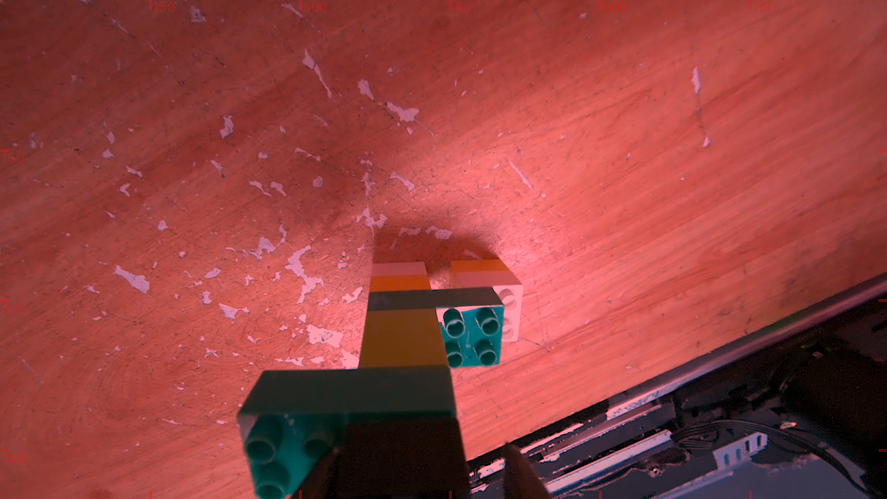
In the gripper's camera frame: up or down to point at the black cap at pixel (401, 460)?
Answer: up
